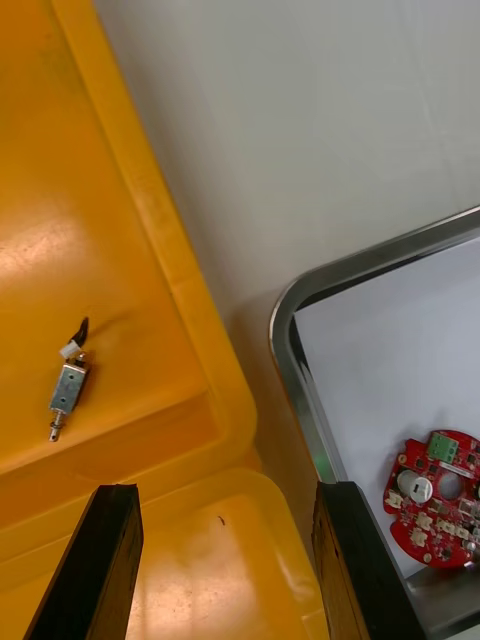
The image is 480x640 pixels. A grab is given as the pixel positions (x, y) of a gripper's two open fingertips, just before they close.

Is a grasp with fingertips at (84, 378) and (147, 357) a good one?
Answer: No

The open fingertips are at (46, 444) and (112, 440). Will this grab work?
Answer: No

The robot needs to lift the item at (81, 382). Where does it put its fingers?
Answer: [[39, 393], [106, 384]]

